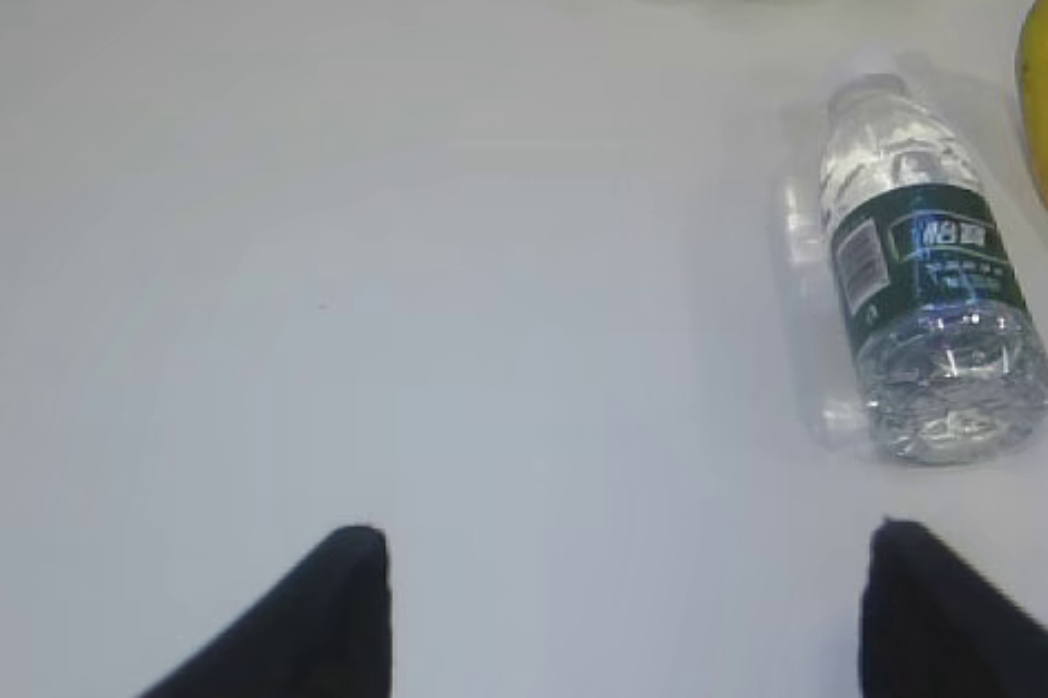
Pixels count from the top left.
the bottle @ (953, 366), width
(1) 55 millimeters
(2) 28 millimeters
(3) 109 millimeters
1
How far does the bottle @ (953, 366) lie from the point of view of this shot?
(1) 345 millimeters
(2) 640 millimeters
1
